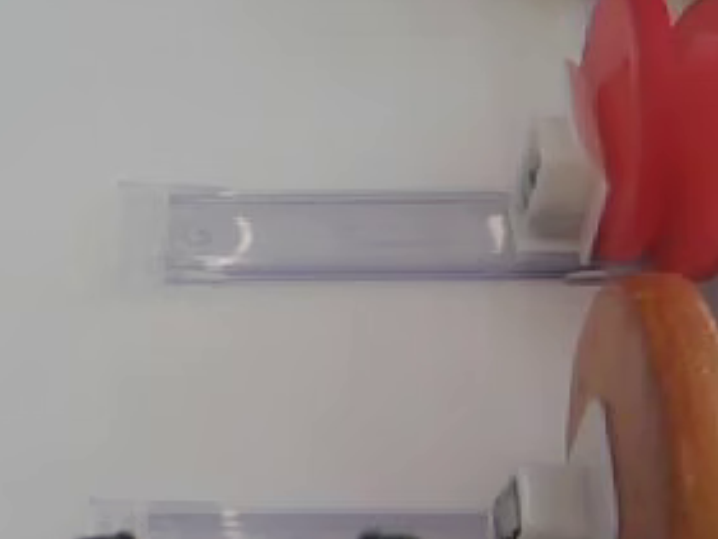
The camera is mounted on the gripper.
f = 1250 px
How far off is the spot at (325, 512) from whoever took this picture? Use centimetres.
35.0cm
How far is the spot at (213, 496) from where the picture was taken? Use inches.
13.9in
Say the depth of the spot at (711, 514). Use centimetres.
24.0cm
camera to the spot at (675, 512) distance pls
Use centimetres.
24.4cm
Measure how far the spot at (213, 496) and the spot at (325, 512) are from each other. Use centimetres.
3.2cm
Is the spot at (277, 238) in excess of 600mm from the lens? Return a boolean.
false
